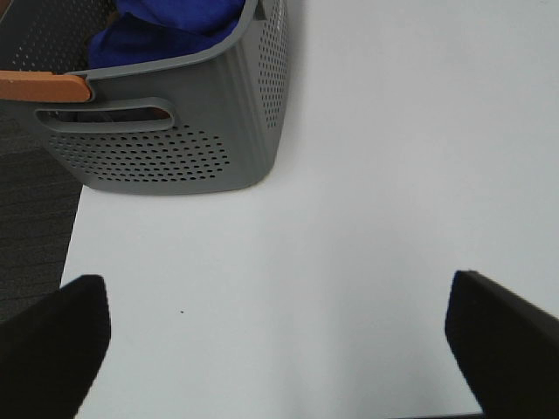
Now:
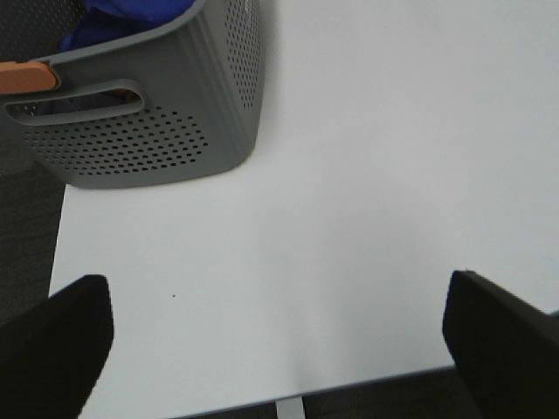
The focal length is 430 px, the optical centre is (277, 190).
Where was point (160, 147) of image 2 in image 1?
[182, 161]
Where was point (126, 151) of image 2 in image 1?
[148, 162]
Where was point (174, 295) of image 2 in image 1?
[181, 311]
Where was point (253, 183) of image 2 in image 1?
[270, 203]
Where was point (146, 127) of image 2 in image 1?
[171, 143]
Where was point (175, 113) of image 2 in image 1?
[202, 132]
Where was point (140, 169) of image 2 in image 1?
[159, 180]
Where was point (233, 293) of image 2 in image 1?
[242, 314]
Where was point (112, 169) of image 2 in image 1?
[132, 177]
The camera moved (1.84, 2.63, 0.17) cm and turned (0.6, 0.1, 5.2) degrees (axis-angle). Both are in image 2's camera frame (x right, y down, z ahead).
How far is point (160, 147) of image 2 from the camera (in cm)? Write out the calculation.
Match in image 1: (182, 161)
Lens distortion: small
Corrected for the turn = (182, 161) rotated by (-0.6, -0.1, -5.2) degrees = (179, 174)
Disparity in y = 174 - 147 = 27 px
Pixels from centre = 174 - 190 = -16 px
Depth = (focal length * move down - pixels from centre * move ahead) / disparity = (430 * 2.63 - (-16) * 0.17) / 27 = (1130.9 - (-2.72)) / 27 = 1133.62 / 27 = 42.0 cm
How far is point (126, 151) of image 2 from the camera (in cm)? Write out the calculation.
Match in image 1: (148, 162)
Lens distortion: small
Corrected for the turn = (148, 162) rotated by (-0.6, -0.1, -5.2) degrees = (145, 178)
Disparity in y = 178 - 151 = 27 px
Pixels from centre = 178 - 190 = -12 px
Depth = (focal length * move down - pixels from centre * move ahead) / disparity = (430 * 2.63 - (-12) * 0.17) / 27 = (1130.9 - (-2.04)) / 27 = 1132.94 / 27 = 42.0 cm
